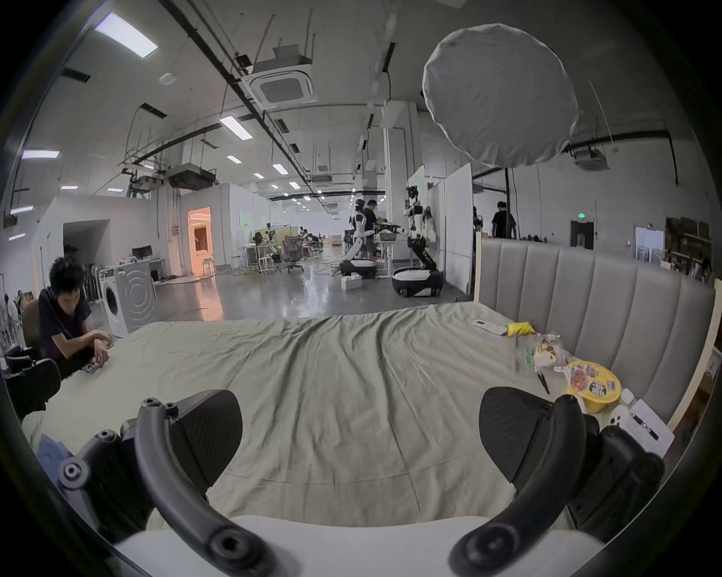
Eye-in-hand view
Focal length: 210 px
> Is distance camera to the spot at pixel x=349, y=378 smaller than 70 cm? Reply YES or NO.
YES
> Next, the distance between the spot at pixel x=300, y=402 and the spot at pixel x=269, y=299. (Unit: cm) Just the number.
307.2
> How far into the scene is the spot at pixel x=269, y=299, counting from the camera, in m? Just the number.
3.220
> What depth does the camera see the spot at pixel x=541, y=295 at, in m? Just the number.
0.622
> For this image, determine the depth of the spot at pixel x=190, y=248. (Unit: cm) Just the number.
563.9
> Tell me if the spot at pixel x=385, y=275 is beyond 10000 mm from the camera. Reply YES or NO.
NO
